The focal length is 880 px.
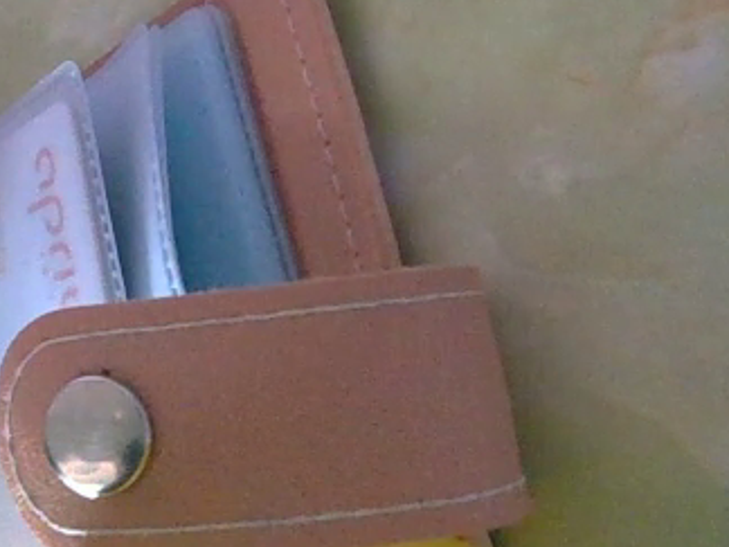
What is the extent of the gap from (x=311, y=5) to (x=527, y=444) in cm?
4.9

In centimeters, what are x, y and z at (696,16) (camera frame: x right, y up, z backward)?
(2.7, 2.1, -7.3)

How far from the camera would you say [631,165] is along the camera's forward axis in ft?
0.25

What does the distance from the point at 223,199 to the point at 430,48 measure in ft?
0.09

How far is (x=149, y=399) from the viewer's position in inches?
2.75

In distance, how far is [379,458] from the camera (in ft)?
0.23

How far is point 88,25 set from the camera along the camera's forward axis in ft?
0.40

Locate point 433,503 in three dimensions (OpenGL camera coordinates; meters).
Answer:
(0.005, -0.018, -0.071)

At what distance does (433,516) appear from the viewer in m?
0.07

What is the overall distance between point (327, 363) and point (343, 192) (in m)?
0.02

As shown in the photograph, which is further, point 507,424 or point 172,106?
point 172,106

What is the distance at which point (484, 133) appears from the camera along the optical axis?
85 millimetres

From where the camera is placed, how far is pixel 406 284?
0.07 meters

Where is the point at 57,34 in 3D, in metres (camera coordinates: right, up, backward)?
(-0.046, 0.036, -0.126)

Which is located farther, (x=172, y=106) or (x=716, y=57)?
(x=172, y=106)

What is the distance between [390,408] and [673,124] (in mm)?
33

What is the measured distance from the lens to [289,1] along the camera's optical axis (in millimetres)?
90

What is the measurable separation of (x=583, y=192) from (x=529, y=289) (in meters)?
0.01

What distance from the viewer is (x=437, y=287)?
0.236 ft
